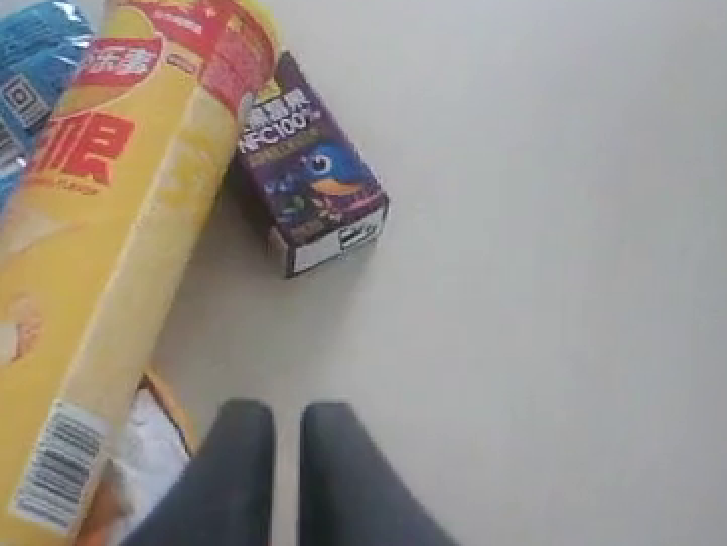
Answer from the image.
Where in the image do you see a yellow tube, and how far from the camera (in mm)? If something is missing from the image, reply 'skip'. -> <77, 293>, 306mm
